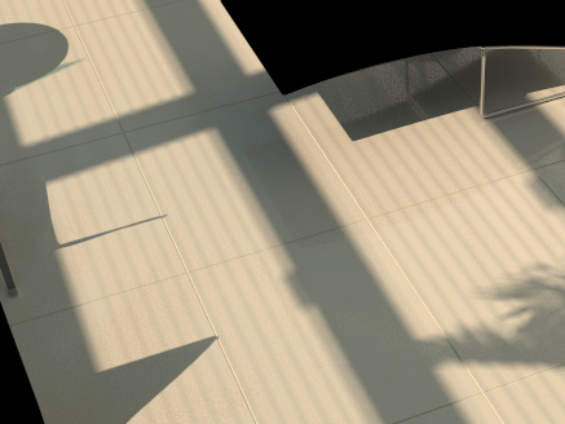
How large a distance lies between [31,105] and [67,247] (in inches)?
47.0

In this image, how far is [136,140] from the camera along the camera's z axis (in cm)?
561

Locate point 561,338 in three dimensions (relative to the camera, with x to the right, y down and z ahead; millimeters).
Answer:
(1084, 486, 4291)

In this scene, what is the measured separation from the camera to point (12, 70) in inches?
245

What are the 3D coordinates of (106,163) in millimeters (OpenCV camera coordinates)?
(-826, -218, 5485)

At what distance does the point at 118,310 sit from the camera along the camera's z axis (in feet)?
15.3

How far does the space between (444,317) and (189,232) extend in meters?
1.24

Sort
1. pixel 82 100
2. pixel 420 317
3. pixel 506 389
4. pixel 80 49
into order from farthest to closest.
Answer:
1. pixel 80 49
2. pixel 82 100
3. pixel 420 317
4. pixel 506 389

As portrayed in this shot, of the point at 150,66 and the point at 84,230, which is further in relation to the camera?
the point at 150,66

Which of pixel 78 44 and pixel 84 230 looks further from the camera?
pixel 78 44

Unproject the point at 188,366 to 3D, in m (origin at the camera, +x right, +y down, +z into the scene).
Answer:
(-0.37, 0.60, 4.38)

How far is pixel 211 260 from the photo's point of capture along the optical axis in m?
4.86

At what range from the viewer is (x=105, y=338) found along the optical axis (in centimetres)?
455

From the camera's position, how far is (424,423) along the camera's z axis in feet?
13.2

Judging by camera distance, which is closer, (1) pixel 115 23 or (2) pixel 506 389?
(2) pixel 506 389

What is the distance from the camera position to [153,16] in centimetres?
655

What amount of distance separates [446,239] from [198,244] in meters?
1.07

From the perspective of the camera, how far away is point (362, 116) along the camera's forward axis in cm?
559

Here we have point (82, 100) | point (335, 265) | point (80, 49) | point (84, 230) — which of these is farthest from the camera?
point (80, 49)

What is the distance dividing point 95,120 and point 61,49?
2.47ft

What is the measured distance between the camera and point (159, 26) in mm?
6450

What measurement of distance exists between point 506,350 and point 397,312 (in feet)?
1.57

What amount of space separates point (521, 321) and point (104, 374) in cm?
165
